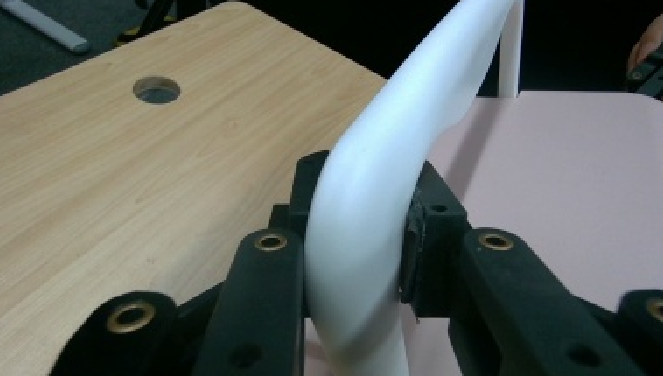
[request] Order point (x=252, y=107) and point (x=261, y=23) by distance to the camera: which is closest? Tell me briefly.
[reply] Between point (x=252, y=107) and point (x=261, y=23), the one closer to the camera is point (x=252, y=107).
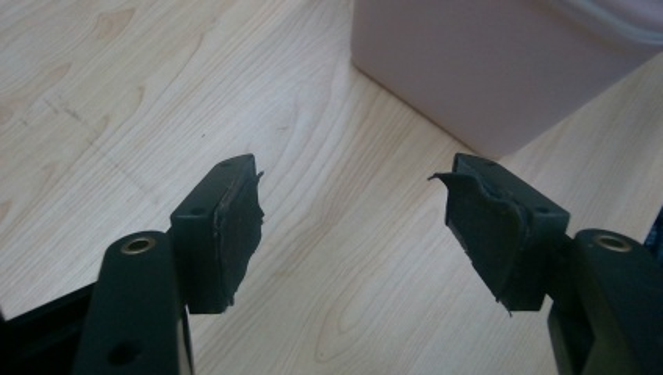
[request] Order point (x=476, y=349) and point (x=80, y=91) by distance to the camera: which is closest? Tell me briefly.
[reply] Between point (x=476, y=349) and point (x=80, y=91), the one closer to the camera is point (x=476, y=349).
